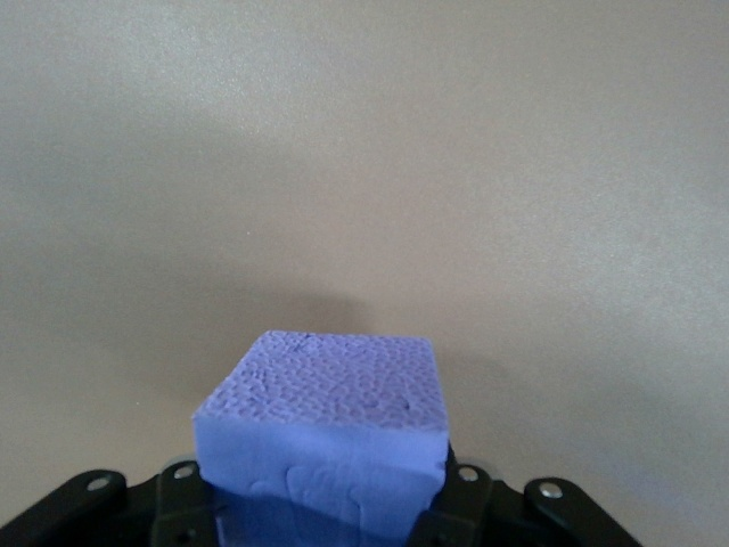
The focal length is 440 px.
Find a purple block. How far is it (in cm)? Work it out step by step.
Pixel: (325, 426)
Endpoints: (195, 436), (447, 440)
Apparent span = √((447 - 195)² + (440 - 436)²) = 252 px
Real span ≈ 5.6 cm
Distance = focal length · real span / apparent span = 440 · 5.6 / 252 = 9.8 cm
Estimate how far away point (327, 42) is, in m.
0.19
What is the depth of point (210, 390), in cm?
21.9
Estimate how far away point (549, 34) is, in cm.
18.4
